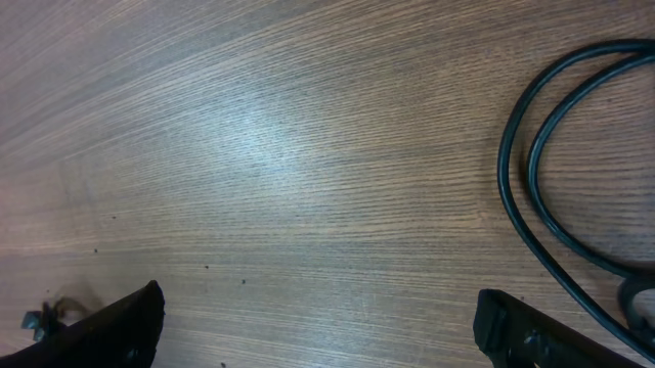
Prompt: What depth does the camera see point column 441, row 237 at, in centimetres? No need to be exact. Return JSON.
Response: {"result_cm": 20}

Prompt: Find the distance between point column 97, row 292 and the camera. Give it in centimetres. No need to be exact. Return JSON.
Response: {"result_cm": 36}

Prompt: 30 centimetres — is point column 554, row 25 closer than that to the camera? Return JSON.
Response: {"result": true}

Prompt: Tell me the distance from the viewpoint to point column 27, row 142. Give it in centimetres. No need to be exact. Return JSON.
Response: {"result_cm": 37}

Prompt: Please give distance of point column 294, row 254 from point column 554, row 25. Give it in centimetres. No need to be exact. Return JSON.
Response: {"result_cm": 20}

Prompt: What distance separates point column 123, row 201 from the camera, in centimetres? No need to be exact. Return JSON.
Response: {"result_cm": 32}

